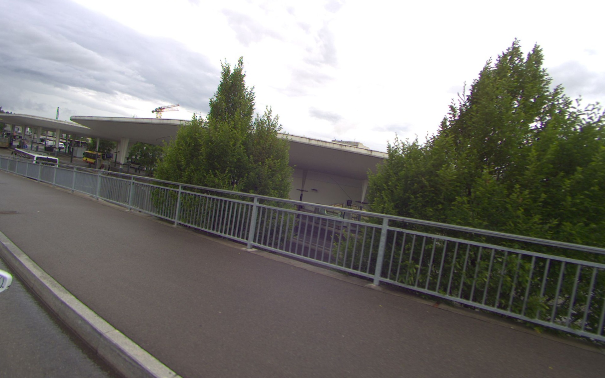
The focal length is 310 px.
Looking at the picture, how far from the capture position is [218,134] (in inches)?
269

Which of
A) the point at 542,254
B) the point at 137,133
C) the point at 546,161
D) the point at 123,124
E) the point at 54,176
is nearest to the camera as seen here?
the point at 542,254

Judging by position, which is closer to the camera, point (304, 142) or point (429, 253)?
point (429, 253)

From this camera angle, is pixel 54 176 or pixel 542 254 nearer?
pixel 542 254

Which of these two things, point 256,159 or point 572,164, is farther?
point 256,159

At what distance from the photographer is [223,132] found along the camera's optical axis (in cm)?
769

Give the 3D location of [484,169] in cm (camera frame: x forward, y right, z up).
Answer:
(441, 256, 39)

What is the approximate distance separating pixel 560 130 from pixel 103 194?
37.7ft

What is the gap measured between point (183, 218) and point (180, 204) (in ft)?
1.06

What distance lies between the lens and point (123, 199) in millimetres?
9146

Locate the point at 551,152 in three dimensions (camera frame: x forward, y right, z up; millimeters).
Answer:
(4292, 3425, 599)

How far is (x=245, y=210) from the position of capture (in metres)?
6.04

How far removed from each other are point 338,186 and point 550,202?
48.9 metres

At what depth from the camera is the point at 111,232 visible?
20.1 ft

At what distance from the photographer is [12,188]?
11.8 m

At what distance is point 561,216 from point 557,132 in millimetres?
1209

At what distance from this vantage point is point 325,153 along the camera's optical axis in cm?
1677

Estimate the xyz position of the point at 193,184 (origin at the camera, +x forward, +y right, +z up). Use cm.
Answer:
(721, -255, 29)

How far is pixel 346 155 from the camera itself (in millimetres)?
16639

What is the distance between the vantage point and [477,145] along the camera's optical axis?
447 cm

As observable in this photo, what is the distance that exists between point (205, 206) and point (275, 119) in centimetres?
271

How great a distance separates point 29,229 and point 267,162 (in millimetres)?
4658

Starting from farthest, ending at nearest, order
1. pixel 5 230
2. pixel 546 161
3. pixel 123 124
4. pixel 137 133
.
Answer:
1. pixel 137 133
2. pixel 123 124
3. pixel 5 230
4. pixel 546 161
